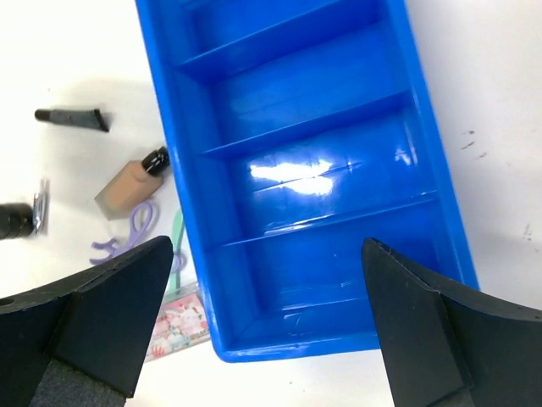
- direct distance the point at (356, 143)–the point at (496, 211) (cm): 13
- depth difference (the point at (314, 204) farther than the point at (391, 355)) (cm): 21
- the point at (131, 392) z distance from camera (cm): 11
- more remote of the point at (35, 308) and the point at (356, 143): point at (356, 143)
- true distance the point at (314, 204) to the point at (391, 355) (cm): 21
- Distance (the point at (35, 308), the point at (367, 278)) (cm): 11
